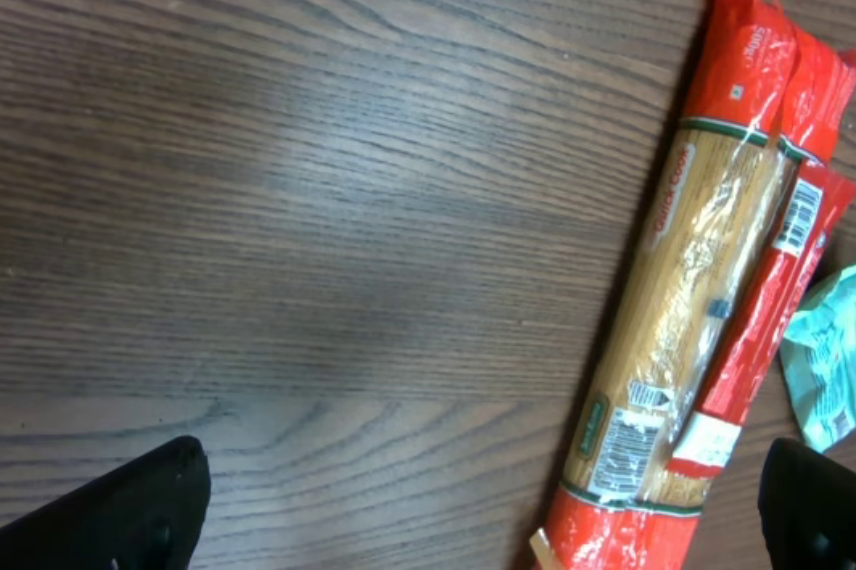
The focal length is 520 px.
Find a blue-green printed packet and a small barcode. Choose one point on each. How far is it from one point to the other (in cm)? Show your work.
Blue-green printed packet: at (840, 351), depth ≈ 29.2 cm
Small barcode: at (802, 213), depth ≈ 23.5 cm
Difference in the image plane ≈ 9.1 cm
Depth difference = 29.2 − 23.5 = 5.7 cm
Total distance = √(difference in the image plane² + depth difference²) = √(9.1² + 5.7²) = 10.7 cm
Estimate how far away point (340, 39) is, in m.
0.189
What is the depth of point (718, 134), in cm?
22.7
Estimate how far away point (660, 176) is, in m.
0.252
